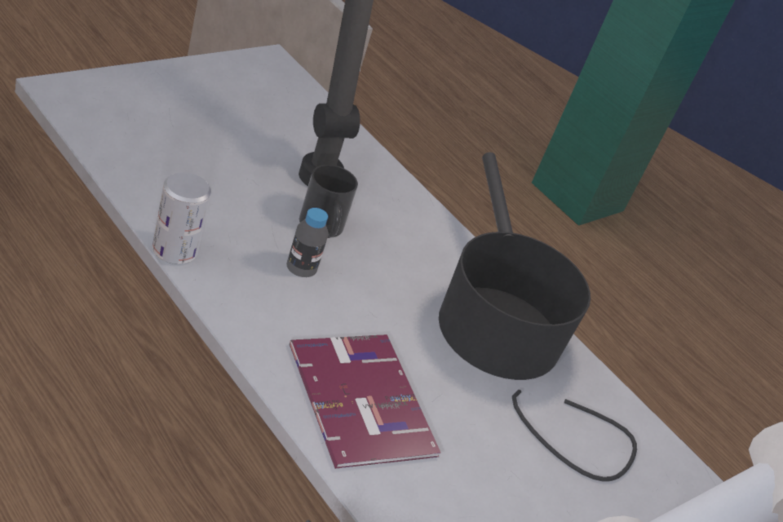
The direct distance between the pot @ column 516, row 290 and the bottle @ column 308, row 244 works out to 0.4 m.
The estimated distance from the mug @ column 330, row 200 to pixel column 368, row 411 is 0.4 m.
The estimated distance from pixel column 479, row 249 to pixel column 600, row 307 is 1.4 m.
